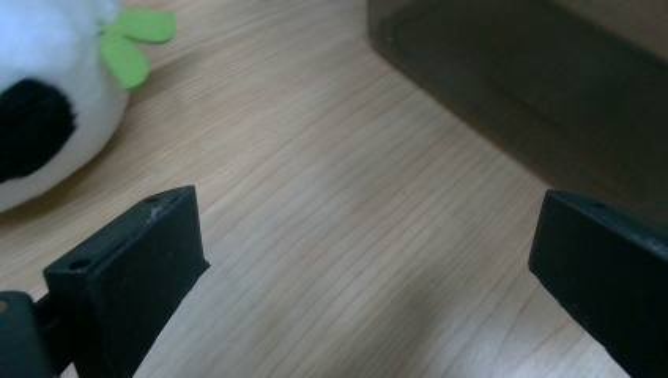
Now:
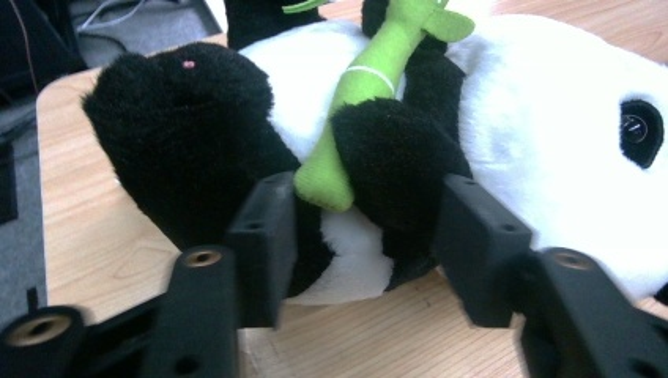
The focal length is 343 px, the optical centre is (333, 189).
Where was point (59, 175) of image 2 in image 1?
out of view
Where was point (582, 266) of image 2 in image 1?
on the gripper
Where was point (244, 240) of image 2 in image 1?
on the gripper
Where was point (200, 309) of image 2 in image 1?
on the gripper
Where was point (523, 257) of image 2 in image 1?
on the gripper
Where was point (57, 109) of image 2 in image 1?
out of view
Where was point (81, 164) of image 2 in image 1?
out of view
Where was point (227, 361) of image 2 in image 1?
on the gripper
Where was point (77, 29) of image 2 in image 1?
out of view
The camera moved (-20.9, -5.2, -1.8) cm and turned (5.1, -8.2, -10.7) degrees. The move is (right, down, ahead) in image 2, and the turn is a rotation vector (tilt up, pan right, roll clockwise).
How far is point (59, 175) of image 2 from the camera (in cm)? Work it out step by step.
In image 1: out of view, so can't triangulate
Depth ≈ 22.5 cm
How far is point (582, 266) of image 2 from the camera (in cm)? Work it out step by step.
In image 1: it moves with the camera, so can't triangulate
Depth ≈ 6.5 cm
